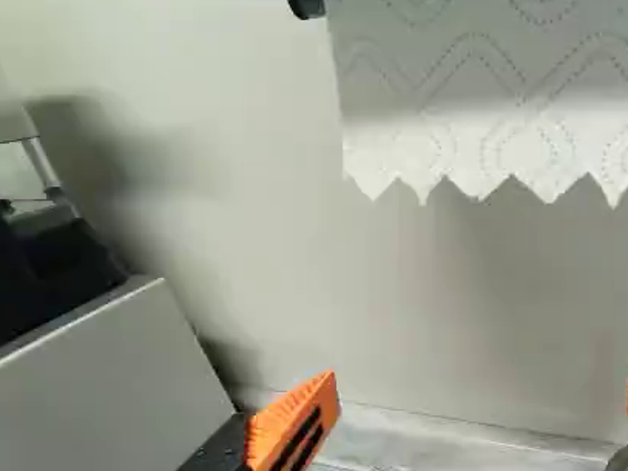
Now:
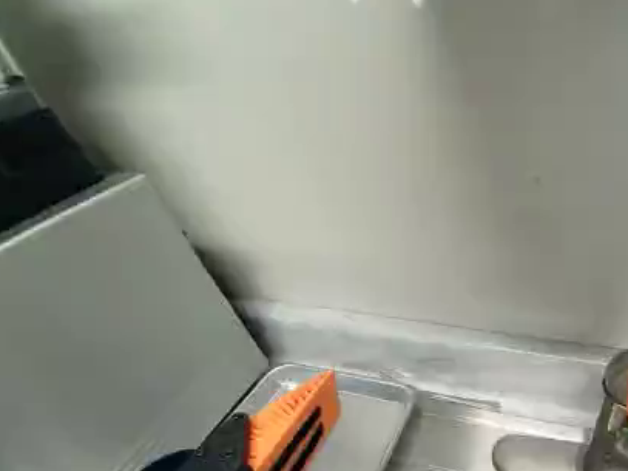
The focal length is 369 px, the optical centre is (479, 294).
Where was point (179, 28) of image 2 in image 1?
[212, 153]
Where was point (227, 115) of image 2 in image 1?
[247, 224]
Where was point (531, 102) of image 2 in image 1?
[522, 222]
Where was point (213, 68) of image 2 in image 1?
[239, 186]
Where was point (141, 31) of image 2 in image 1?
[176, 154]
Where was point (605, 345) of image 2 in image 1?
[603, 440]
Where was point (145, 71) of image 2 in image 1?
[176, 186]
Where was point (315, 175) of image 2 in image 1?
[323, 276]
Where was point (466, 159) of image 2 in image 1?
[464, 267]
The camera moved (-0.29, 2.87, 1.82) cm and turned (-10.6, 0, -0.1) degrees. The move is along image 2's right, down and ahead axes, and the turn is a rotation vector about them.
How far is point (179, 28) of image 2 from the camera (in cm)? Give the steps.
Same point in image 1: (212, 153)
Lens distortion: too large to triangulate
Depth by eye ≈ 32.2 cm
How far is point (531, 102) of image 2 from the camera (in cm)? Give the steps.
Same point in image 1: (522, 222)
Lens distortion: small
Without the rotation = (522, 222) rotated by (10.6, 0, 0.1) degrees = (525, 148)
Disparity in y = 148 - 102 = 46 px
Pixels from centre = 148 - 294 = -146 px
Depth = (focal length · move down - pixels from centre · move ahead) / disparity = (369 · 2.87 - (-146) · 1.82) / 46 = (1059.03 - (-265.72)) / 46 = 1324.75 / 46 = 28.8 cm
